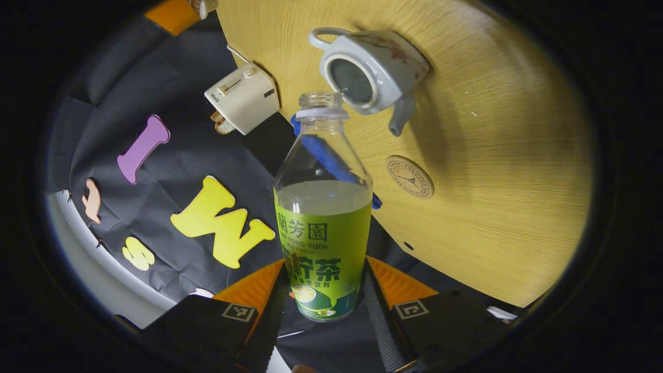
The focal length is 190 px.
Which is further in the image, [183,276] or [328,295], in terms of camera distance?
[183,276]

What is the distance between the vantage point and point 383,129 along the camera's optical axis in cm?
25.9

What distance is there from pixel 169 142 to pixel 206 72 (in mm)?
316

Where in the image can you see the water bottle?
(322, 216)

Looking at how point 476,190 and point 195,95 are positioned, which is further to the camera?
point 195,95

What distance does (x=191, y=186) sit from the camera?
500mm

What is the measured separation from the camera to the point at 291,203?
0.090 meters

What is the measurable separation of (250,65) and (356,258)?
1.454 ft

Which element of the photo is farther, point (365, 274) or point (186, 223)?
point (186, 223)

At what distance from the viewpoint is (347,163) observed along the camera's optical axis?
9.6 centimetres

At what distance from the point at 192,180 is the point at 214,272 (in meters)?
0.436

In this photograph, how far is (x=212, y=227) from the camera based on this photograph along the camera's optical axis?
21.20 inches

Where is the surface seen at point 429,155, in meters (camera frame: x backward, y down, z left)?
(-0.219, -0.047, -0.133)

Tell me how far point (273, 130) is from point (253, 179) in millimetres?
194

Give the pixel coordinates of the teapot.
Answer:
(370, 71)

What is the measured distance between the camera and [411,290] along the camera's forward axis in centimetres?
8.4

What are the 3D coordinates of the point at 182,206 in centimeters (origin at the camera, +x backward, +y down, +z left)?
(-49.6, 8.3, 53.1)

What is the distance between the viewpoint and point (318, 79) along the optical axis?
0.851 ft

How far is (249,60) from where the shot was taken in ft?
1.190

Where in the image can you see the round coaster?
(410,176)
